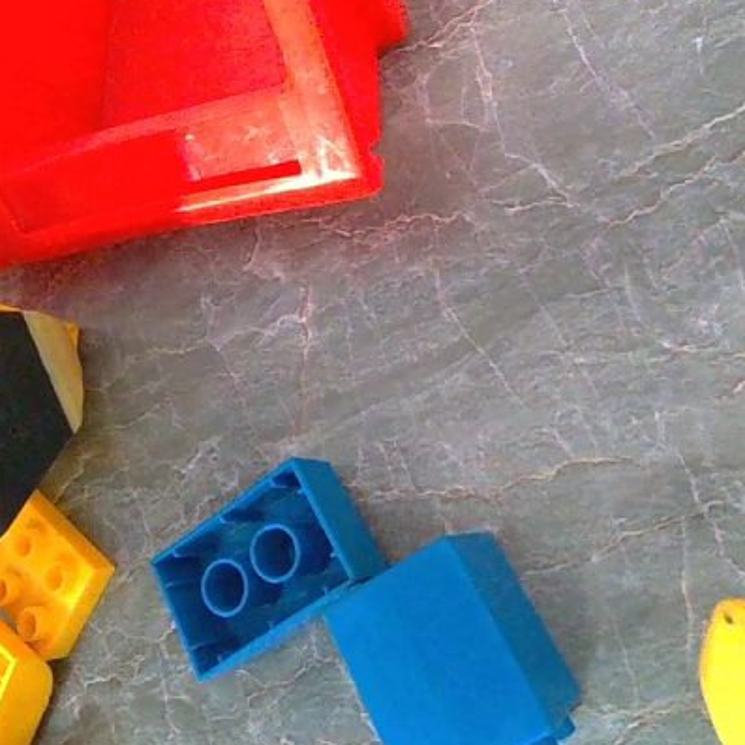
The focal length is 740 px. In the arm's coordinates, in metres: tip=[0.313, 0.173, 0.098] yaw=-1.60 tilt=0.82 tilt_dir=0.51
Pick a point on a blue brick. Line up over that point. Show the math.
Blue brick: pixel (468, 689)
Going straight down, the gripper lands at: (465, 601)
Offset right in the image ~ -0.001 m
Offset up in the image ~ -0.016 m
Image right, in the arm's axes = (cos(yaw), sin(yaw)) = (cos(-1.60), sin(-1.60)) = (-0.029, -1.000)
Image up, in the arm's axes = (-sin(yaw), cos(yaw)) = (1.000, -0.029)
Move = offset right * image right + offset up * image up = -0.001 * (-0.029, -1.000) + (-0.016) * (1.000, -0.029) = (-0.016, 0.001) m
New position = tip + move = (0.313, 0.173) + (-0.016, 0.001) = (0.297, 0.174) m
Distance to move = sqrt((-0.016)**2 + 0.001**2) = 0.016 m
Lined up before moving (within 0.02 m)? 0.016 < 0.02, so yes
